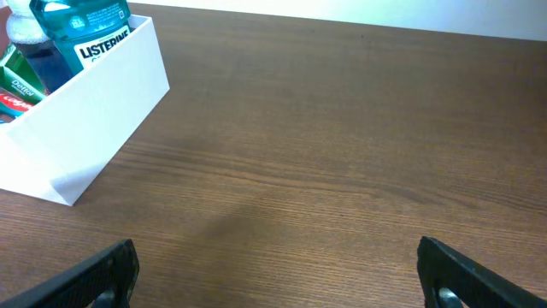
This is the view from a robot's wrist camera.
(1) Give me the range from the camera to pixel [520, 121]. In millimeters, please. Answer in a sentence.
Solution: The depth of pixel [520, 121] is 358 mm.
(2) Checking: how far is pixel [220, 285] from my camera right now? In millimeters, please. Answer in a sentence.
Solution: The distance from the camera to pixel [220, 285] is 210 mm.
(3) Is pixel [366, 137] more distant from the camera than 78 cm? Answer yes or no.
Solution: No
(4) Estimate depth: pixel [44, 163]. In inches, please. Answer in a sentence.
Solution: The depth of pixel [44, 163] is 8.3 in.
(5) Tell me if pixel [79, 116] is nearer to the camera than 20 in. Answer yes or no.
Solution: Yes
